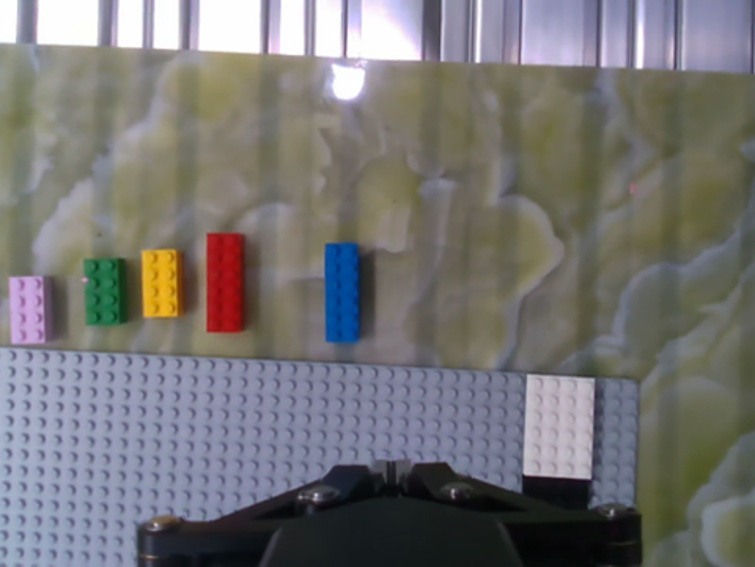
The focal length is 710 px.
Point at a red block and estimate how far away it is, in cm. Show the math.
Location: (225, 244)
Edge pixels: (225, 233), (225, 331)
Size in pixels = 331 - 233 = 98 px
Physical size ≈ 4.6 cm
Distance = focal length · physical size / size in pixels = 710 · 4.6 / 98 = 33.3 cm
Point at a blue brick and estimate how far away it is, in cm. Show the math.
Location: (343, 251)
Edge pixels: (341, 243), (343, 342)
Size in pixels = √((343 - 341)² + (342 - 243)²) = 99 px
Physical size ≈ 4.7 cm
Distance = focal length · physical size / size in pixels = 710 · 4.7 / 99 = 33.7 cm
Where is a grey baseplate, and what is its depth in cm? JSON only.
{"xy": [60, 446], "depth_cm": 34.5}
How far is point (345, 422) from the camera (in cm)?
34.6
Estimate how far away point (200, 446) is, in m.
0.344
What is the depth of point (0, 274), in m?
0.347
